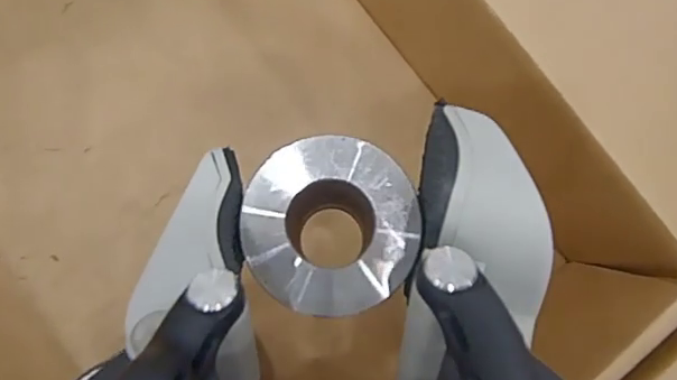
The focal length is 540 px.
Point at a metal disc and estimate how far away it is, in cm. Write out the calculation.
Pixel: (309, 175)
Endpoints: (330, 136), (330, 316)
Size in the image = 316 - 136 = 180 px
Real size ~ 3.7 cm
Depth = focal length * real size / size in the image = 540 * 3.7 / 180 = 11.1 cm
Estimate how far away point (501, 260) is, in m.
0.097
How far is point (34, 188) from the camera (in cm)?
19.9
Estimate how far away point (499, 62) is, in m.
0.157
